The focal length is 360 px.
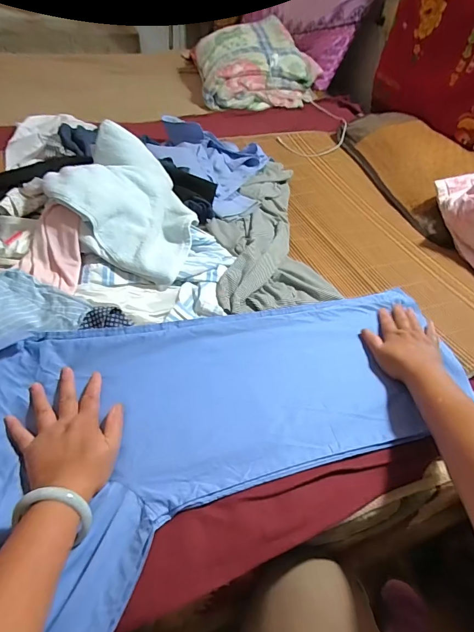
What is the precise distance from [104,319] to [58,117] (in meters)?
0.821

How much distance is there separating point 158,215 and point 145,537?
54.7 centimetres

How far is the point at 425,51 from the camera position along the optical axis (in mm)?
1128

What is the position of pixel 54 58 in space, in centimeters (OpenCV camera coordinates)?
(-80.4, -113.3, 160.7)

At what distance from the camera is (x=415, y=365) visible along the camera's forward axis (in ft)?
1.702

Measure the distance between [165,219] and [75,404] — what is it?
0.416m

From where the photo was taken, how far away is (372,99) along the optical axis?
1.423 m

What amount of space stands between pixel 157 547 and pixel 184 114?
1379mm

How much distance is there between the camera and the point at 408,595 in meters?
0.680

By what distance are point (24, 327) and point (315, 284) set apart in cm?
49.9

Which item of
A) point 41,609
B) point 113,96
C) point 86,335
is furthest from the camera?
point 113,96

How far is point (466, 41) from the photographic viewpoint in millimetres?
1023

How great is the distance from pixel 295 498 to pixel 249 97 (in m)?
1.359

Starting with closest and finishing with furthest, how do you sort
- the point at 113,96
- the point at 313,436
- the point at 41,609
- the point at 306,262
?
1. the point at 41,609
2. the point at 313,436
3. the point at 306,262
4. the point at 113,96

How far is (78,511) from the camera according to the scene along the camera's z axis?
36.2cm

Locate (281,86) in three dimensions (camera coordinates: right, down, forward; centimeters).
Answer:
(16.6, -85.4, 135.6)

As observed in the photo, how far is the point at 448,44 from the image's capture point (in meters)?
1.066

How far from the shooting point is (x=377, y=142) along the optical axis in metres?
1.111

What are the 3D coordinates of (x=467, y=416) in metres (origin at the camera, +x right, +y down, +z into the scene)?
(0.252, 0.110, 0.399)

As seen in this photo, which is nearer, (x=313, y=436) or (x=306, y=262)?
(x=313, y=436)

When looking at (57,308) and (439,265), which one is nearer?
(57,308)

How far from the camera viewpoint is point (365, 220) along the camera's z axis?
909 millimetres

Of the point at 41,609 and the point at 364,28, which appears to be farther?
the point at 364,28
